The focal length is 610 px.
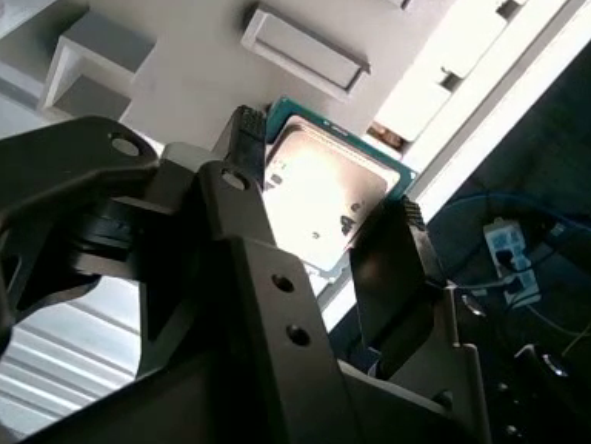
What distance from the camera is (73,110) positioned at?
0.271 m

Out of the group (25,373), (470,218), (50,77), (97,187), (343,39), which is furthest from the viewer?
(470,218)

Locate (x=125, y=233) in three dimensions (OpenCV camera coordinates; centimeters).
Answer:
(-3.0, 0.2, 10.7)

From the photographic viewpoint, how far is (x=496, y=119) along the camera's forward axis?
0.306 meters

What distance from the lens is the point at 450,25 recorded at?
0.283 m

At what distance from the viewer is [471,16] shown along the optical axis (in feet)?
0.924

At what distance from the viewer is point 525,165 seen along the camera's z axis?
49.09 inches

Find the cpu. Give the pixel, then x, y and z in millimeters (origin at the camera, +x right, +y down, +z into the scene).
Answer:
(330, 190), at (8, -7, 147)

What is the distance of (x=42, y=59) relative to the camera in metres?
0.292

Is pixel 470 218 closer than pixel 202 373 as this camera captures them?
No

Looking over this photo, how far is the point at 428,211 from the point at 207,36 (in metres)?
0.148

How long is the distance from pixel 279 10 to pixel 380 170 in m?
0.155

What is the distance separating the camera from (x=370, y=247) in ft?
0.502

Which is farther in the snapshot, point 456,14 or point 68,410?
point 68,410

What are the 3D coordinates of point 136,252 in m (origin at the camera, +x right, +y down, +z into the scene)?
(-0.029, 0.005, 0.109)

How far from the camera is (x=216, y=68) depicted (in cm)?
29.1

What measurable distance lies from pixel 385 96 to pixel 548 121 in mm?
1010

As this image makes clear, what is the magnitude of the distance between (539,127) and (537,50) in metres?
0.989
